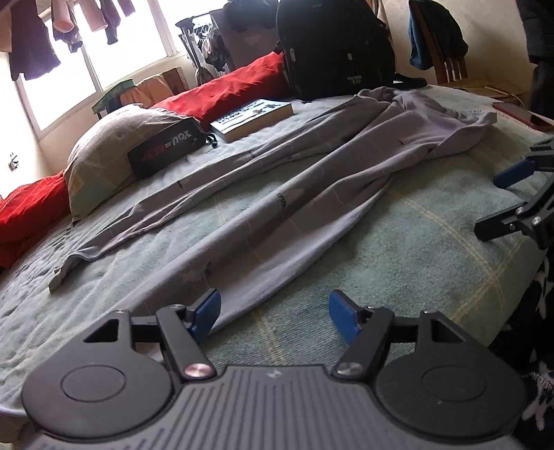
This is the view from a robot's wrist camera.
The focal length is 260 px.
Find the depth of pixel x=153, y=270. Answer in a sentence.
The estimated depth of pixel x=153, y=270 from the camera is 24.8 centimeters.
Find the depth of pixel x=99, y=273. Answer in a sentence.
The estimated depth of pixel x=99, y=273 from the camera is 28.5 centimeters.
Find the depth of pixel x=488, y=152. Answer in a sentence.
The estimated depth of pixel x=488, y=152 from the camera is 23.7 centimeters.
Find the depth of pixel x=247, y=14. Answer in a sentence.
The estimated depth of pixel x=247, y=14 from the camera is 132.5 centimeters.
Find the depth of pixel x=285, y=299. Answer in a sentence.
The estimated depth of pixel x=285, y=299 from the camera is 17.2 centimeters.
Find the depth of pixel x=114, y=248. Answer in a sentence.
The estimated depth of pixel x=114, y=248 from the camera is 32.4 centimeters.
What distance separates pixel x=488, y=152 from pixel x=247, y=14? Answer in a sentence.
A string stretched from pixel x=488, y=152 to pixel x=247, y=14 would measure 186.9 centimeters.
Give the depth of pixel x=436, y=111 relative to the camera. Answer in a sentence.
The estimated depth of pixel x=436, y=111 from the camera is 31.6 centimeters.
